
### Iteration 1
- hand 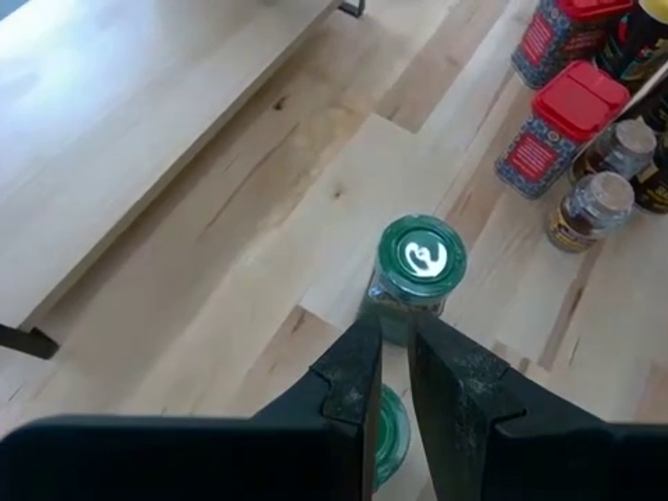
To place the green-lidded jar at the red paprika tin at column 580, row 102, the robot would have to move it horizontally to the right in the image.
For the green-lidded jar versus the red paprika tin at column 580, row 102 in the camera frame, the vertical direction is down.

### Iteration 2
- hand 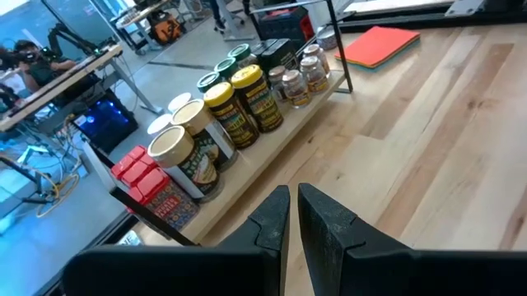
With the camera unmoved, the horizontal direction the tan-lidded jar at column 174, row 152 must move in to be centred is right.
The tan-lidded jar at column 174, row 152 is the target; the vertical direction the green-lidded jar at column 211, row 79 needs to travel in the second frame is down.
